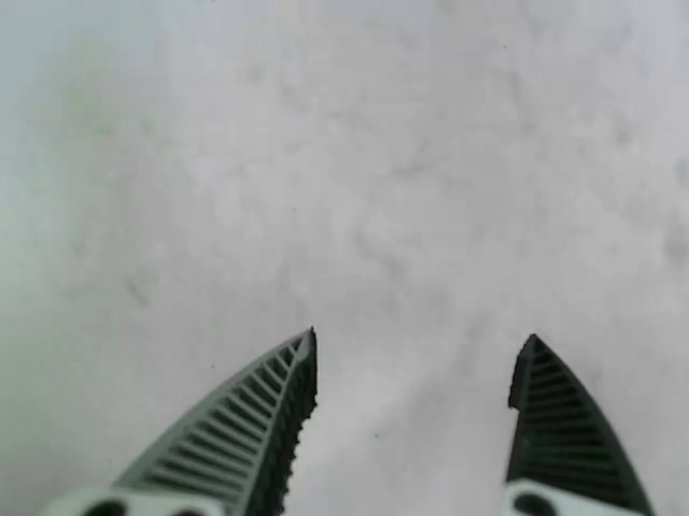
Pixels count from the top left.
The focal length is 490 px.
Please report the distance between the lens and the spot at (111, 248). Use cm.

14.9 centimeters.

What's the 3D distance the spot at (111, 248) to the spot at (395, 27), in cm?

10.5 centimeters.

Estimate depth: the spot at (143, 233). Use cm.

14.7 centimeters.

